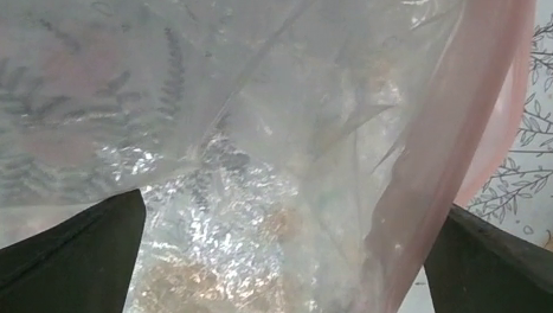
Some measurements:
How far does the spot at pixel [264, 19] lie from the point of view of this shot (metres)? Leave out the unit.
0.187

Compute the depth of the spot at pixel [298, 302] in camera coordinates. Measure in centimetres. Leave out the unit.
24.3

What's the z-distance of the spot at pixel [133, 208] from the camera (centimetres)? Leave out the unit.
14.3

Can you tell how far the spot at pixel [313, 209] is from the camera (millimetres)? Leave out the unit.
223

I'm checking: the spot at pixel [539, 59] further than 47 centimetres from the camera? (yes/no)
no

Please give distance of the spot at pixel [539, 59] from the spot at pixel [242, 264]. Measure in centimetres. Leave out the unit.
15.4

